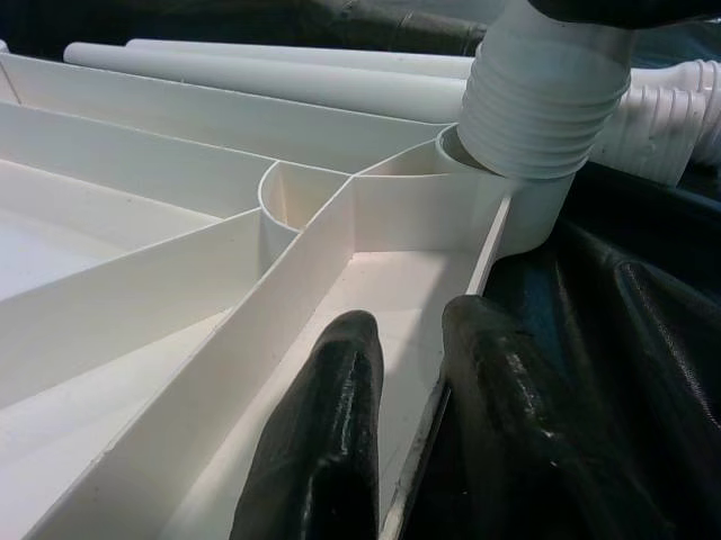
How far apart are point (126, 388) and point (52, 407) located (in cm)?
1.9

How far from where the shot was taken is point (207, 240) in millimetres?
150

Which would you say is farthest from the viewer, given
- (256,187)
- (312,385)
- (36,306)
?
(256,187)

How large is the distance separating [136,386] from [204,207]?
0.314 ft

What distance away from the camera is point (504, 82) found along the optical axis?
0.473ft

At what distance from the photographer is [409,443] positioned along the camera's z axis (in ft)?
0.336

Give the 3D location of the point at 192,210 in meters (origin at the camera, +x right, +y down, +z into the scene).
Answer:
(-0.078, -0.027, 0.211)

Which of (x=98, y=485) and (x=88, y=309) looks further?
(x=88, y=309)

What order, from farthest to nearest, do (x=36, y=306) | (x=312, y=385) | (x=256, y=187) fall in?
(x=256, y=187), (x=36, y=306), (x=312, y=385)

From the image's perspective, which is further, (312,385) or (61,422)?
(61,422)

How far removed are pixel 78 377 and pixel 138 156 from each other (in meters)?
0.112

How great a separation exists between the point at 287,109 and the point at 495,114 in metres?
0.108

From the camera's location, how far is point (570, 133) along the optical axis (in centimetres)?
14.7

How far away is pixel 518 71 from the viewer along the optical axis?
14.0 centimetres

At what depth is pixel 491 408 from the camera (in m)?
0.064

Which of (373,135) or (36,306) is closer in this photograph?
(36,306)

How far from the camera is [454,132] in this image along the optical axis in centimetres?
18.4

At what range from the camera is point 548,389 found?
0.208 ft

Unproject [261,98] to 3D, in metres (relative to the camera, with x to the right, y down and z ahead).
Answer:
(-0.049, -0.083, 0.223)

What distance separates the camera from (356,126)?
21.3 centimetres

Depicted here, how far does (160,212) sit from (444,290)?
0.136 m

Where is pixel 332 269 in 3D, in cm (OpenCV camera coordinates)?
(-1.1, 0.0, 17.0)

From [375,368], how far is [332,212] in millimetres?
92
